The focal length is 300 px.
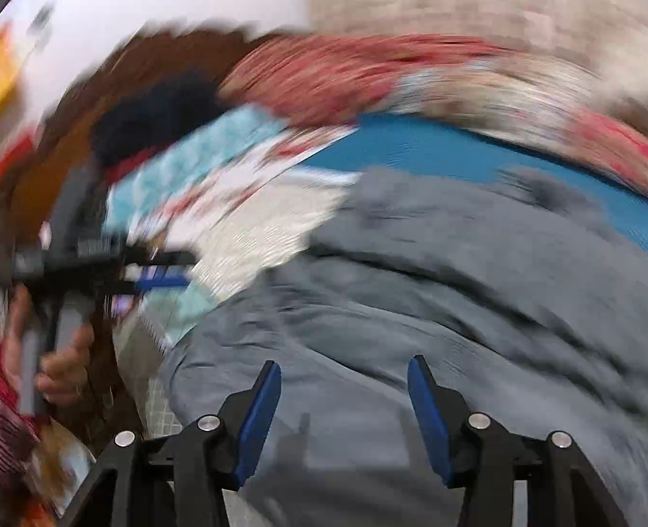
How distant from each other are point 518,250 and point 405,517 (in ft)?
0.749

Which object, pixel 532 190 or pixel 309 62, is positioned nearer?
pixel 532 190

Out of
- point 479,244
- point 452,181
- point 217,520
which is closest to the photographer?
point 217,520

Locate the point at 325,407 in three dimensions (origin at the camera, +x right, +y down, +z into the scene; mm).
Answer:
(0, 108, 203)

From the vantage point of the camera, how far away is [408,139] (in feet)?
2.031

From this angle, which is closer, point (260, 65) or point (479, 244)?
point (479, 244)

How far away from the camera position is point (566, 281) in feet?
0.592

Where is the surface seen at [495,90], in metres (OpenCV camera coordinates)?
(0.366, -0.396, 0.493)

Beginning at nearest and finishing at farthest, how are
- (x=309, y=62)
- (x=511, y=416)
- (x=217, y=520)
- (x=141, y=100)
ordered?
(x=217, y=520) < (x=511, y=416) < (x=141, y=100) < (x=309, y=62)

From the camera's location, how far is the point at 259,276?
34.6 cm

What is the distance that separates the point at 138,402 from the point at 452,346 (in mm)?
351

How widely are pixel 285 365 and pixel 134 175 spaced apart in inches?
29.84

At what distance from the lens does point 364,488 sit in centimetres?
15.1

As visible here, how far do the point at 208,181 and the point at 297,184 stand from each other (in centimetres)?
34.0

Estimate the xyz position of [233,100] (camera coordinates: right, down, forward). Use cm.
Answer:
(-33.7, -60.3, 93.4)

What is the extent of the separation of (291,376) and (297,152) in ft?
2.128

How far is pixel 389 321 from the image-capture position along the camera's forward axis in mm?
250

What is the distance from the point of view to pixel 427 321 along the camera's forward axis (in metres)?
0.234

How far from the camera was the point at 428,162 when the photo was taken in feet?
1.719

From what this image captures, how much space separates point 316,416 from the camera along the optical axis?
0.654ft

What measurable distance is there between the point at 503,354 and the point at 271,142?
0.890 metres

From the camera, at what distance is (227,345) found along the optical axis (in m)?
0.265

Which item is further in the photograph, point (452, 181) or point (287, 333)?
point (452, 181)
